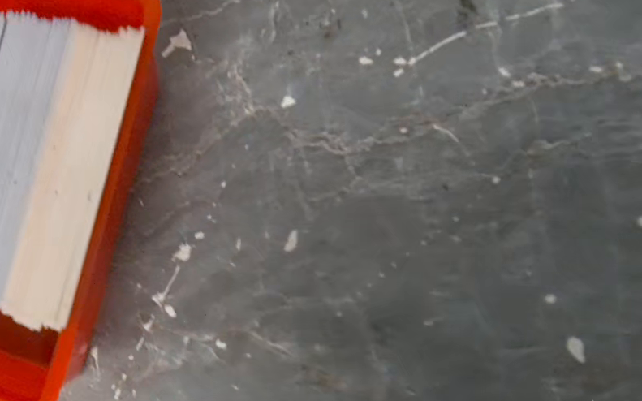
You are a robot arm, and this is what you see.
From the lens, the point at x=230, y=208 is about nineteen centimetres away.
Looking at the point at x=75, y=363 and the point at x=299, y=370, what sits nearer the lens is the point at x=75, y=363.
Looking through the camera, the point at x=316, y=209 is about nineteen centimetres away.
Measured from the camera, the point at x=484, y=97 is twenty centimetres away.
The distance from the camera to the point at x=381, y=261 is nineteen centimetres.
